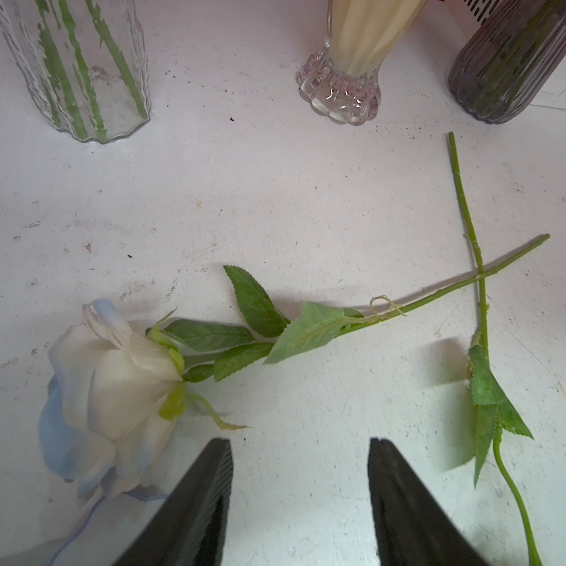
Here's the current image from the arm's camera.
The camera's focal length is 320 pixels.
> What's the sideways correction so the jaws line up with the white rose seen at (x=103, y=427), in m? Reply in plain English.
The off-center distance of the white rose seen at (x=103, y=427) from the gripper centerline is 0.07 m to the left.
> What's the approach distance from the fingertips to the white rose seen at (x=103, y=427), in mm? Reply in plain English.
Along where the gripper points, the separation between its tips and the white rose seen at (x=103, y=427) is 20 mm.
